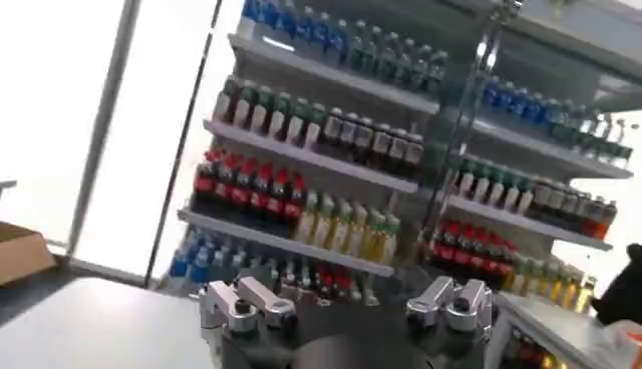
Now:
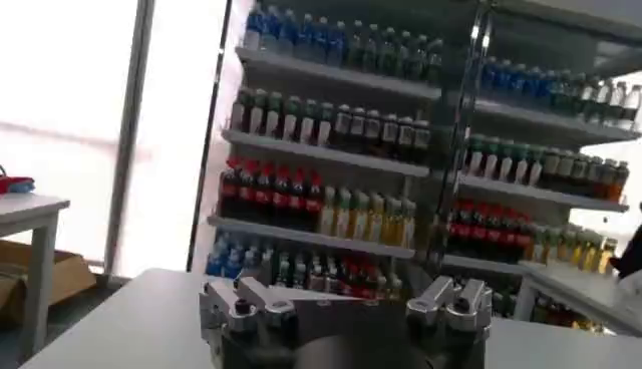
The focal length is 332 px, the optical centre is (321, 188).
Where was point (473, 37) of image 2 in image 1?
[479, 54]
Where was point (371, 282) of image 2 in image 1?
[345, 296]
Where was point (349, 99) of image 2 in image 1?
[342, 103]
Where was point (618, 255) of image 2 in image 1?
[597, 294]
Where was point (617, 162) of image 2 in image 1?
[607, 200]
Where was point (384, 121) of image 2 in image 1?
[376, 131]
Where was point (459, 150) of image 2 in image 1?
[451, 170]
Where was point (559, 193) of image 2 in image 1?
[546, 224]
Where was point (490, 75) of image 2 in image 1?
[491, 96]
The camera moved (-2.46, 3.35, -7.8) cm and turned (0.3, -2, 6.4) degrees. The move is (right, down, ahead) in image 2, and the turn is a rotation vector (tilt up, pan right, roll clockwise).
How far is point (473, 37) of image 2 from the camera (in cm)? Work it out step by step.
In image 1: (479, 54)
Lens distortion: small
With the camera's turn undone = (479, 54) rotated by (-0.3, 2, -6.4) degrees = (477, 36)
Disparity in x = 477 − 473 = 4 px, too small to triangulate
Estimated depth ≈ 127.8 cm
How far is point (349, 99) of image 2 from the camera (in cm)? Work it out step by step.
In image 1: (342, 103)
Lens distortion: small
With the camera's turn undone = (342, 103) rotated by (-0.3, 2, -6.4) degrees = (344, 102)
Disparity in x = 344 − 349 = -5 px, too small to triangulate
Estimated depth ≈ 159.9 cm
